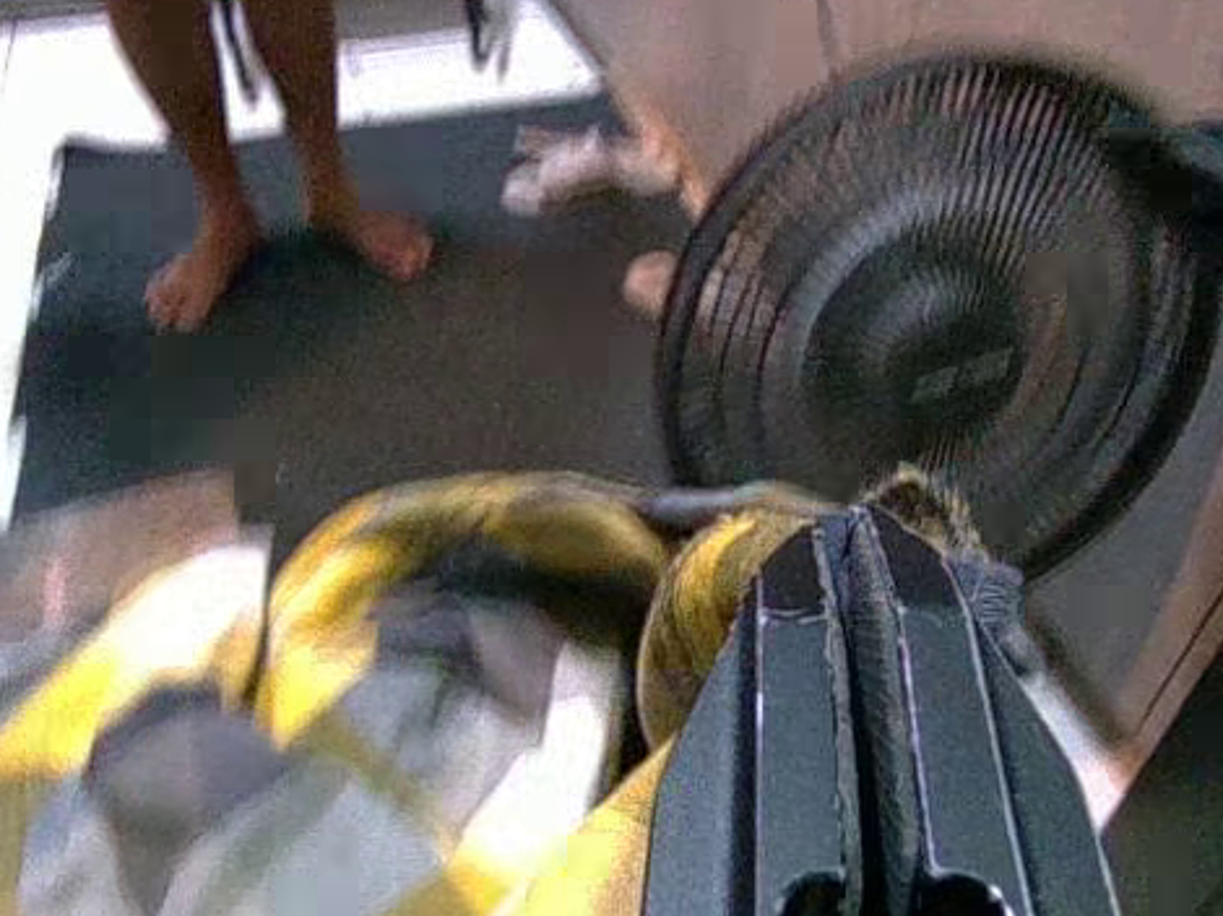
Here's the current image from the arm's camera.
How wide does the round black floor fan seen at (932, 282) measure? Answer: 8.4 in
